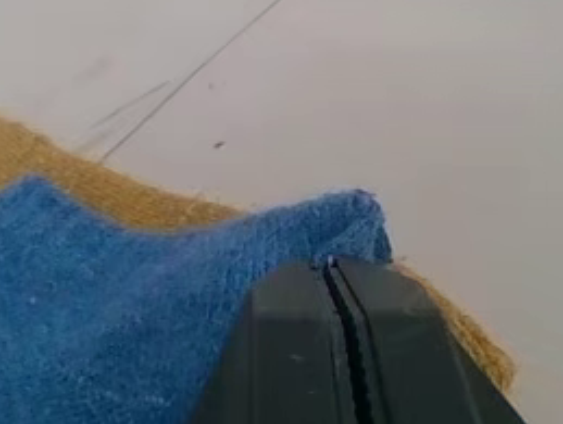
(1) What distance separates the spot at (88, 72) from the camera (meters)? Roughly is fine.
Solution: Maybe 0.20 meters.
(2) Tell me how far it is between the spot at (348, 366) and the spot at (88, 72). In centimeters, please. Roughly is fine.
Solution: About 14 centimeters.
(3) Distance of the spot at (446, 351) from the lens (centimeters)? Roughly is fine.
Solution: Around 7 centimeters.
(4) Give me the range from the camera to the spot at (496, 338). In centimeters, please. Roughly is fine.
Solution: It's 12 centimeters away.
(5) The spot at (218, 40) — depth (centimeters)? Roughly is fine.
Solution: I'd estimate 20 centimeters.
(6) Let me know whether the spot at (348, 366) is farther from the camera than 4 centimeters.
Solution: yes
